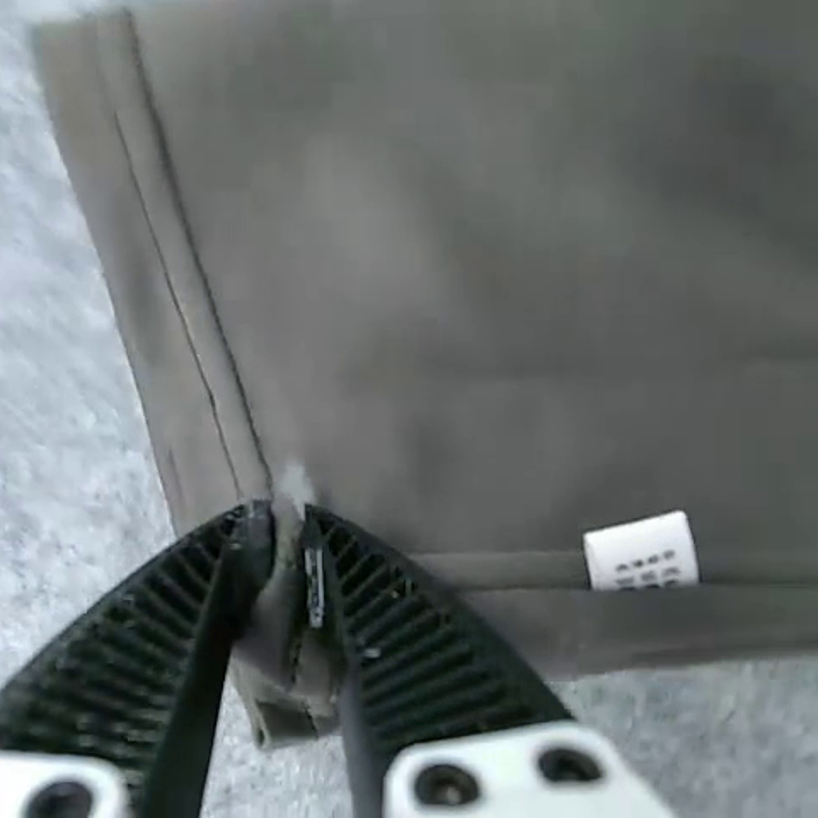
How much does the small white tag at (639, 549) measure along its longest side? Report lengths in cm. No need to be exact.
2
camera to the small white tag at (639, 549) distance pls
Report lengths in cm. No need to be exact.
15
